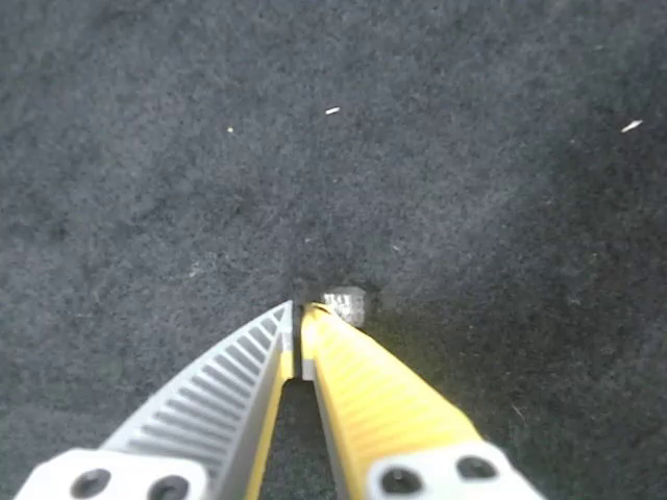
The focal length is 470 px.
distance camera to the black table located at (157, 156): 11 cm
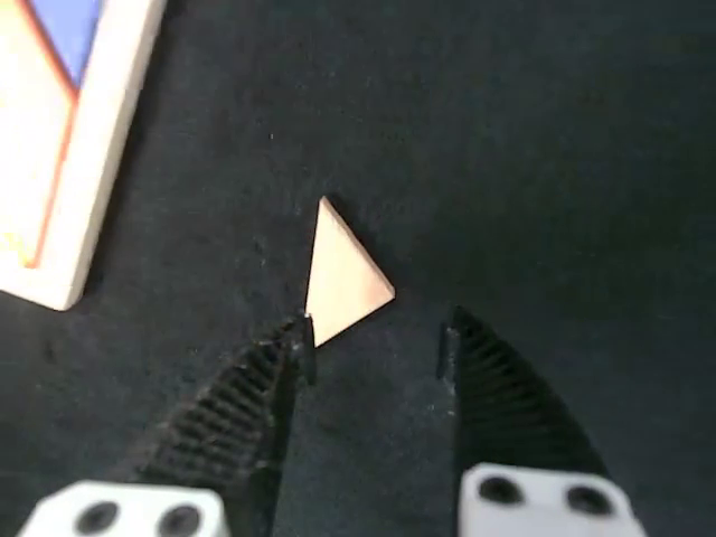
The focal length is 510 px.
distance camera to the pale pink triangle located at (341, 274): 15 cm
